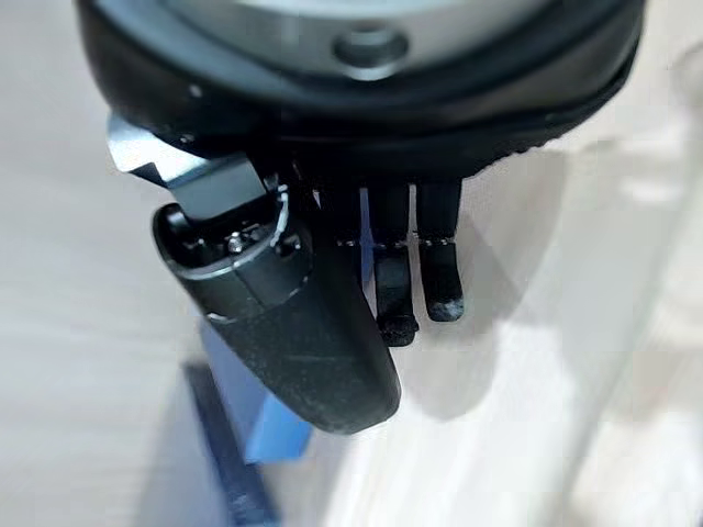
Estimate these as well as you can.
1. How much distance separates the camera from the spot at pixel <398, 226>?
13.7 centimetres
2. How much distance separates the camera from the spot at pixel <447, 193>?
13.4 centimetres
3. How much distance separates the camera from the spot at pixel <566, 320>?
15.3 centimetres
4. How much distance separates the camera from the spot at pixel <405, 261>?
14.8 centimetres
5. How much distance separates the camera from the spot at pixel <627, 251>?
14.6 centimetres
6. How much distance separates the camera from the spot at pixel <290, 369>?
7.4 centimetres
